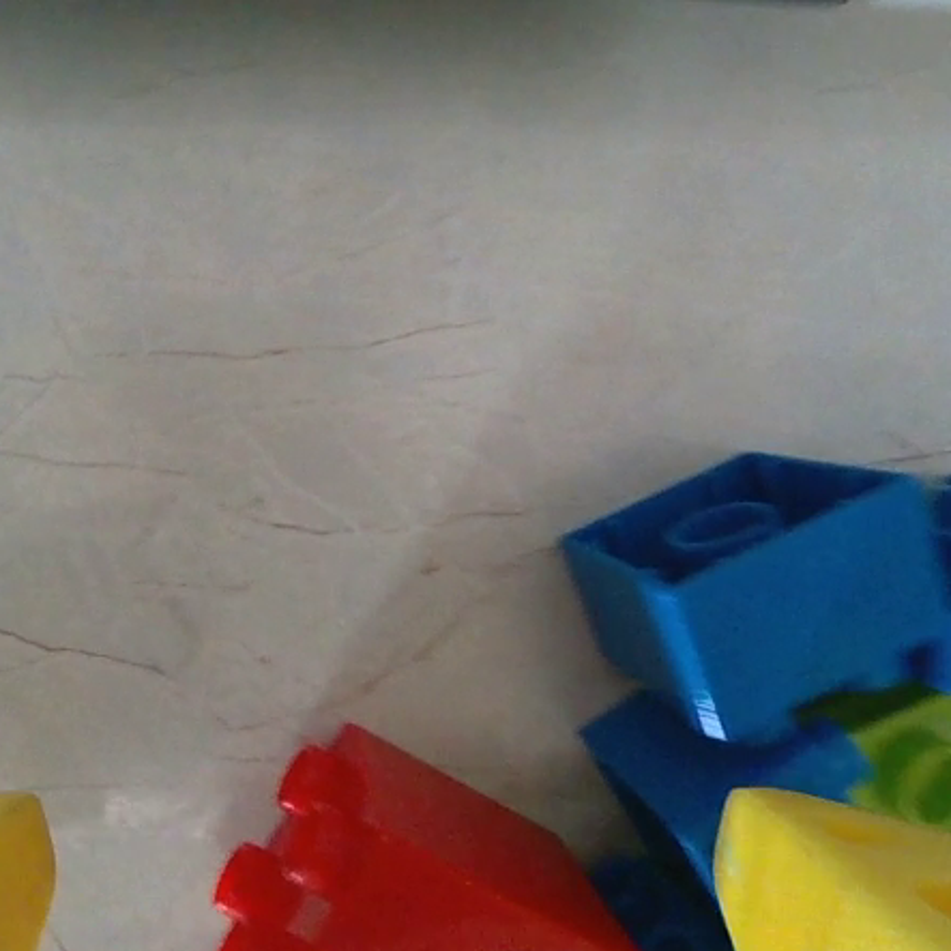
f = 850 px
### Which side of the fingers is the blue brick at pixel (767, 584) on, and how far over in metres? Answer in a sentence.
For the fingers to line up with the blue brick at pixel (767, 584), the hand should shift 0.041 metres to the right.

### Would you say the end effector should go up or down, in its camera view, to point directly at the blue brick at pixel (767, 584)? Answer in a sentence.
To point right at the blue brick at pixel (767, 584), the image-frame shift for the gripper is up.

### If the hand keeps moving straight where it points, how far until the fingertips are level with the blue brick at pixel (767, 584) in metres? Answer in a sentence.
Counting only the direction the gripper points, the blue brick at pixel (767, 584) is ahead of the jaw tips by 0.009 metres.

